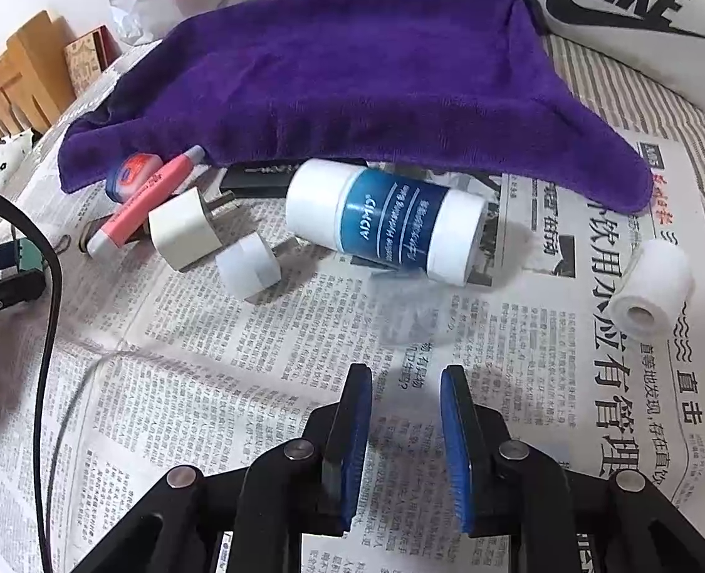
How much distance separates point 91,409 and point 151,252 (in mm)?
89

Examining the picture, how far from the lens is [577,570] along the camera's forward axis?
0.129ft

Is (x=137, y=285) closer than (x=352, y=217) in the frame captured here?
No

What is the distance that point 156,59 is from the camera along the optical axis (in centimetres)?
28.6

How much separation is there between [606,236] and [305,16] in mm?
318

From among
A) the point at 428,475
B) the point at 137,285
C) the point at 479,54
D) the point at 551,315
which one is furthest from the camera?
the point at 479,54

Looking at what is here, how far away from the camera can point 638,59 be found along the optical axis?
0.201 meters

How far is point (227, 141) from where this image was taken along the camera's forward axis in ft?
0.641

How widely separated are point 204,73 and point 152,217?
19.8 cm

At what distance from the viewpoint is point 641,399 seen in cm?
10.8

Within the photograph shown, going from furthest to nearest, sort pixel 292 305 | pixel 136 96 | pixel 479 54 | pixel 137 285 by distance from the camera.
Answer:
1. pixel 136 96
2. pixel 479 54
3. pixel 137 285
4. pixel 292 305

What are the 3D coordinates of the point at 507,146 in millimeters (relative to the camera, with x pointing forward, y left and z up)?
(161, -71, 66)

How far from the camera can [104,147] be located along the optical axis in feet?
0.718

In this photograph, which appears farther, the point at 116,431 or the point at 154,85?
the point at 154,85

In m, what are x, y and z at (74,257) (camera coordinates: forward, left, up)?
(0.204, 0.183, 0.017)

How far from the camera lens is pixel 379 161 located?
19.0cm

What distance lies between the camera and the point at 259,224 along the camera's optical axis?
18.7cm

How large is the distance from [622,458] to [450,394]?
71 mm

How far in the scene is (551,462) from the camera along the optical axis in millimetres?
66

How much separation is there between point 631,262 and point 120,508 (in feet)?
0.761

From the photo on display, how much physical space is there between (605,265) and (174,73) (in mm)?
376

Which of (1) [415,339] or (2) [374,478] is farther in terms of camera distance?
(1) [415,339]

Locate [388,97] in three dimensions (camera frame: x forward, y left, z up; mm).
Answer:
(162, -15, 87)
